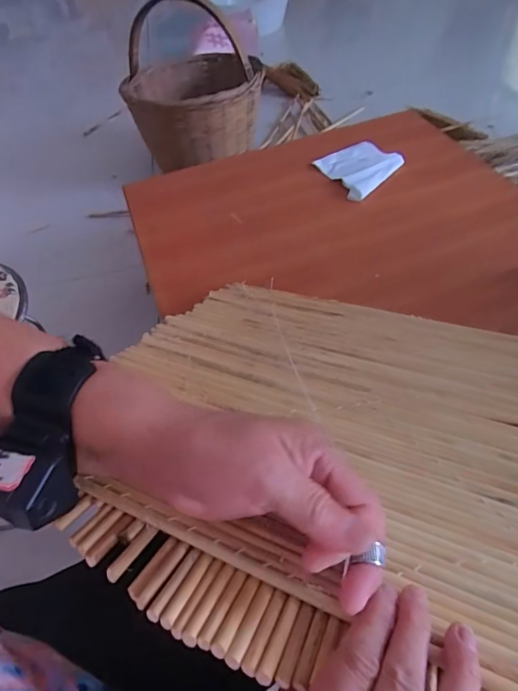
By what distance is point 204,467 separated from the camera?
21.2 cm

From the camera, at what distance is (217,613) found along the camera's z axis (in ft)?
0.743

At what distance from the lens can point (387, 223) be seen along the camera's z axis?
0.800 meters

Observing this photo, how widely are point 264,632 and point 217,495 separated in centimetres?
7.7

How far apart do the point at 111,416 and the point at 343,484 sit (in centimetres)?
12.4

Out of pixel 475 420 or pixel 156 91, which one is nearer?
pixel 475 420

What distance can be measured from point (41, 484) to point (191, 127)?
124.9 centimetres

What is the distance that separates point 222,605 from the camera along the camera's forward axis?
23.0 cm

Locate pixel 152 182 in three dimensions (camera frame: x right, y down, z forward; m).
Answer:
(-0.233, -0.357, 0.970)

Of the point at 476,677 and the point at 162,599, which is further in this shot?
the point at 162,599

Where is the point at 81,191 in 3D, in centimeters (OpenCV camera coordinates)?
(-58.3, -50.4, 145.5)

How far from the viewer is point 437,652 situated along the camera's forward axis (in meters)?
0.214

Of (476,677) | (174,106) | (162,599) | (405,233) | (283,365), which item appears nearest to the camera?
(476,677)

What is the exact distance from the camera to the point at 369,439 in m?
0.360

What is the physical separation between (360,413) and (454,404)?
94 millimetres

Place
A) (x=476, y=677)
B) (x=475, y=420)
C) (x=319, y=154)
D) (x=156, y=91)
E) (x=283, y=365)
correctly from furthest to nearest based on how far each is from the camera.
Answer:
(x=156, y=91)
(x=319, y=154)
(x=283, y=365)
(x=475, y=420)
(x=476, y=677)

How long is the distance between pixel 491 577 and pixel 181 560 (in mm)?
176

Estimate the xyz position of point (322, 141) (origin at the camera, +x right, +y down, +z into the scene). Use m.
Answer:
(0.140, -0.446, 0.971)

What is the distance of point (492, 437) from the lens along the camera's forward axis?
370 millimetres

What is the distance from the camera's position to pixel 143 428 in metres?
0.230

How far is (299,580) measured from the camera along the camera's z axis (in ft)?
0.786

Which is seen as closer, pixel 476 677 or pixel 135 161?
pixel 476 677

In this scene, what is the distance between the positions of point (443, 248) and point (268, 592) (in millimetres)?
658
